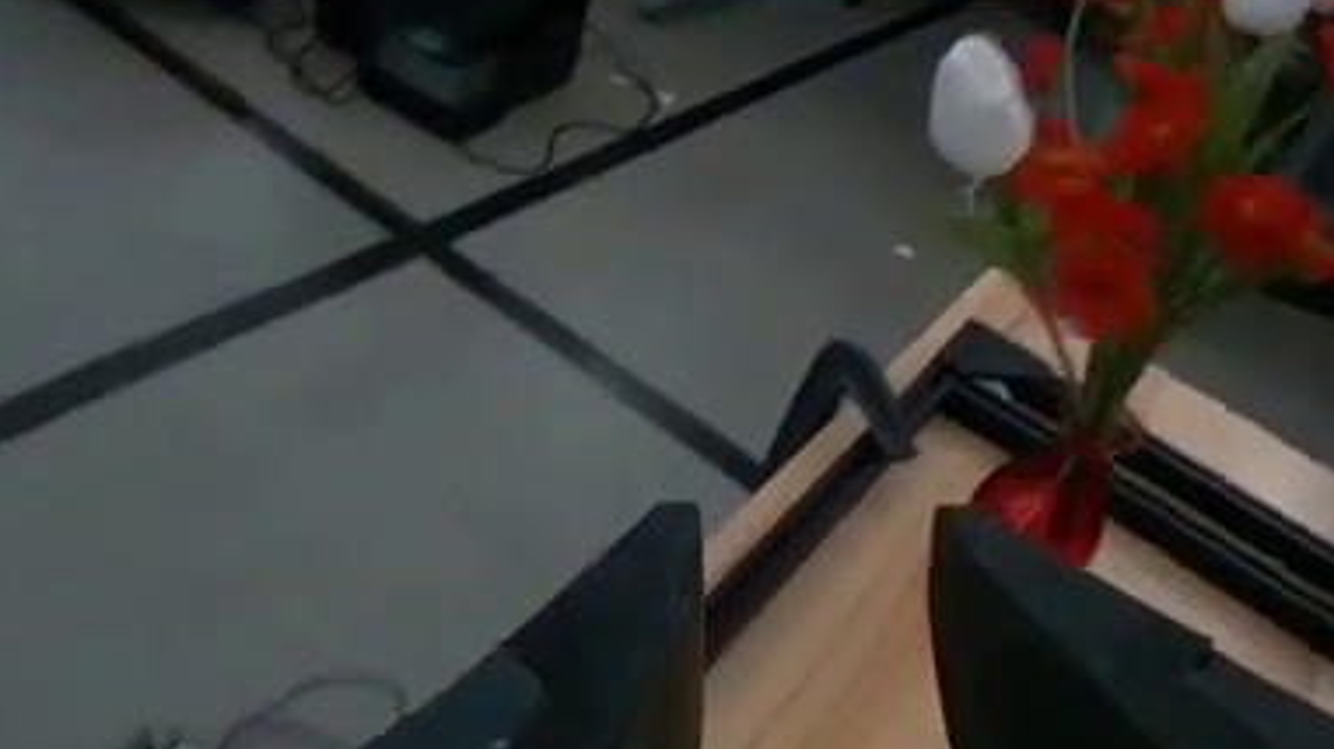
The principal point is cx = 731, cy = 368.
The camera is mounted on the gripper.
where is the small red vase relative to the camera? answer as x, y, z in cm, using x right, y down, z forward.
15.9, 6.2, 56.9
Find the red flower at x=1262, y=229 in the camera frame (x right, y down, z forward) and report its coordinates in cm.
19.0, -4.9, 40.2
